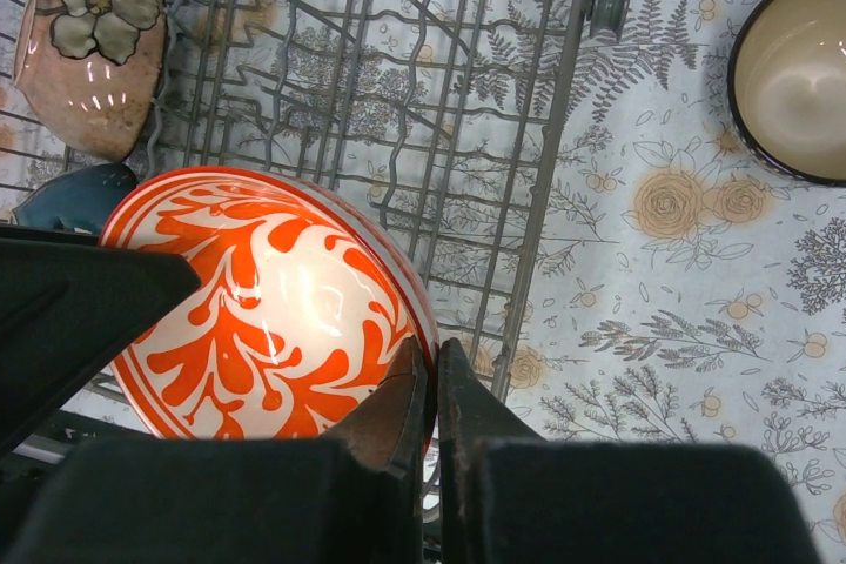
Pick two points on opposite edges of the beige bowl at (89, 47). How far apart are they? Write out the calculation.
Real size ≈ 8.6 cm
Edge pixels: (15, 80), (158, 80)
Size in pixels = 158 − 15 = 143 px
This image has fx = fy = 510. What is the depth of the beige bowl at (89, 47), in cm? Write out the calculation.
Distance = focal length × real size / size in pixels = 510 × 8.6 / 143 = 30.7 cm
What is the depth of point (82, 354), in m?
0.143
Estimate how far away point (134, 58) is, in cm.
32.4
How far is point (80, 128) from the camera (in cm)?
33.3
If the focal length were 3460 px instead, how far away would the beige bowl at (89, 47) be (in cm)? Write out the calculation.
Distance = focal length × real size / size in pixels = 3460 × 8.6 / 143 = 208.1 cm
